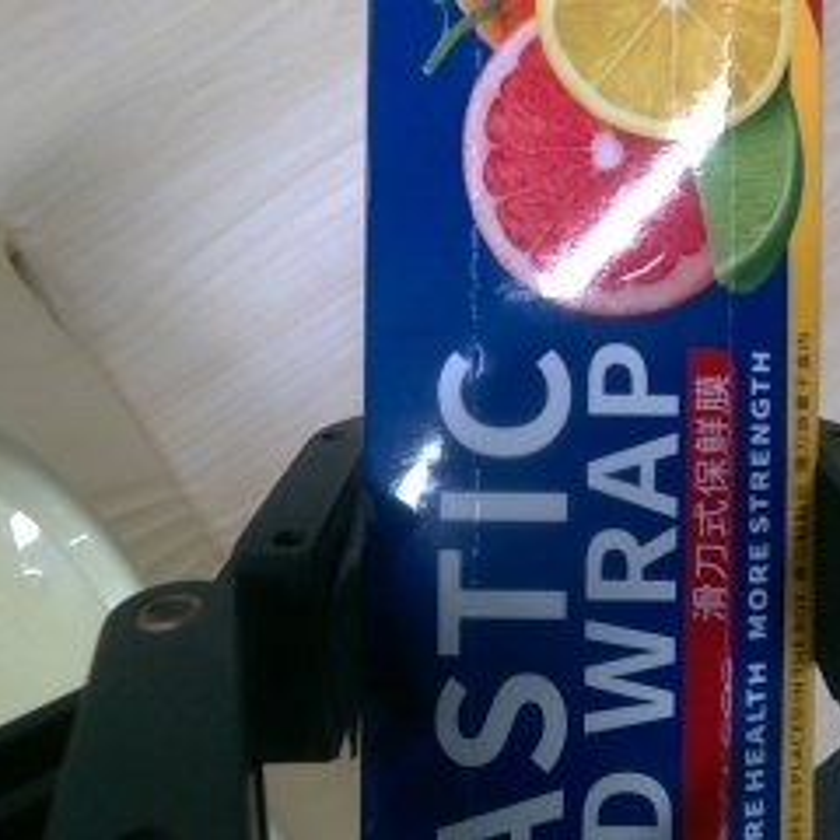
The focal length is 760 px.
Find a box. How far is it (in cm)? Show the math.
Pixel: (593, 218)
Opposite edges: (369, 417), (813, 422)
Apparent size = √((813 - 369)² + (422 - 417)²) = 444 px
Physical size ≈ 5.1 cm
Depth = focal length · physical size / apparent size = 760 · 5.1 / 444 = 8.7 cm
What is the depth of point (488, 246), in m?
0.086
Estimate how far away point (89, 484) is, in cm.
20.1
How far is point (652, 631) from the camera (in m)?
0.086
